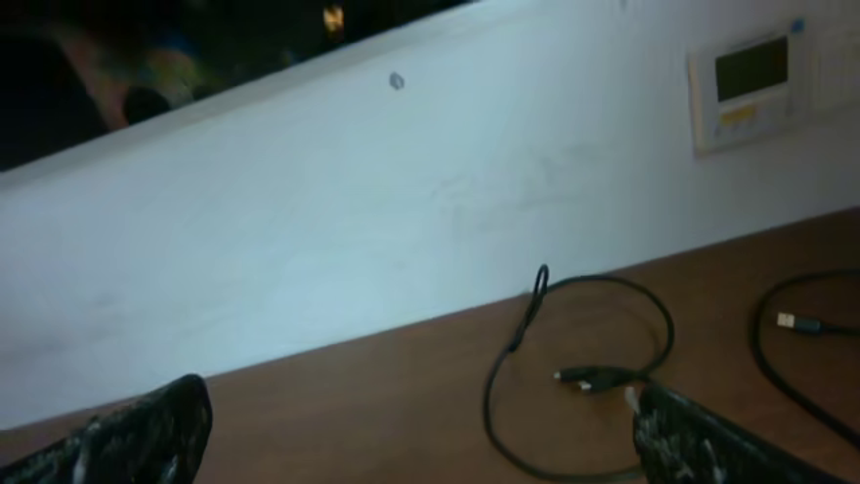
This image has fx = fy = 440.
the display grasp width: 2 in
